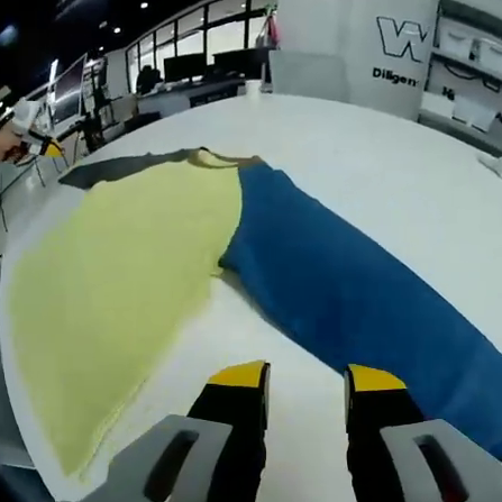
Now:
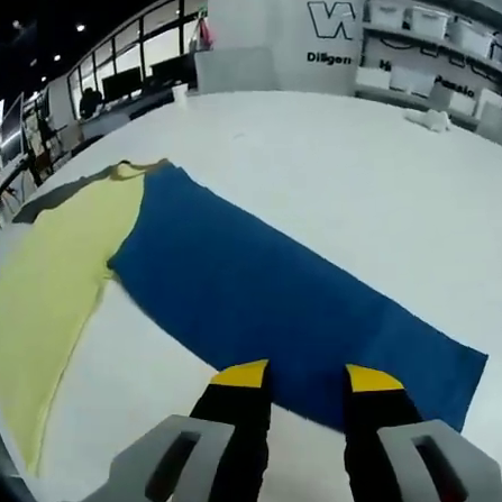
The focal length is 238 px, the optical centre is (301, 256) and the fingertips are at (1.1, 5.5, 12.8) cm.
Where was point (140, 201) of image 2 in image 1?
[241, 196]
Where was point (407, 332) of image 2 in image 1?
[488, 362]
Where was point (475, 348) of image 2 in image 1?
out of view
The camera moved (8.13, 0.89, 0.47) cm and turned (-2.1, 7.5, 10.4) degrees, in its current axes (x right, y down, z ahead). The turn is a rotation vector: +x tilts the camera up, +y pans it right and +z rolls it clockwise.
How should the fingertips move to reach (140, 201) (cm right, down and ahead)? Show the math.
Match in image 1: (241, 196)
Lens distortion: too large to triangulate
Depth by eye ≈ 24.0 cm
Right of the camera ≈ -19.9 cm
Down from the camera ≈ -6.8 cm
From the fingertips = (right, down, depth) − fingertips = (-19.9, -6.8, 24.0) − (1.1, 5.5, 12.8) = (-21.0, -12.3, 11.2) cm
If I closed now, would that point be between the fingertips? no
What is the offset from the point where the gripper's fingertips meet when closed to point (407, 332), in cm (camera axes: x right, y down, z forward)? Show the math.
Match in image 1: (488, 362)
Lens distortion: too large to triangulate
Depth by eye ≈ 14.3 cm
Right of the camera ≈ 7.1 cm
Down from the camera ≈ 5.1 cm
From the fingertips = (right, down, depth) − fingertips = (7.1, 5.1, 14.3) − (1.1, 5.5, 12.8) = (6.0, -0.4, 1.5) cm
If I closed now, would that point be between the fingertips? no
